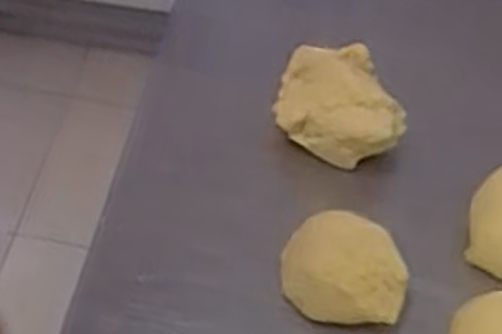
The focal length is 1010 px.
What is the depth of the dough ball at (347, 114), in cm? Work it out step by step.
Endpoints: (272, 109), (404, 109)
Physical span: about 7.4 cm
Span in pixels = 404 - 272 = 132 px
Distance from the camera = focal length * physical span / span in pixels = 1010 * 7.4 / 132 = 56.6 cm
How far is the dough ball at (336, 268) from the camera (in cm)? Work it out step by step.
Endpoints: (279, 267), (407, 267)
Physical span: about 6.4 cm
Span in pixels = 407 - 279 = 128 px
Distance from the camera = focal length * physical span / span in pixels = 1010 * 6.4 / 128 = 50.5 cm
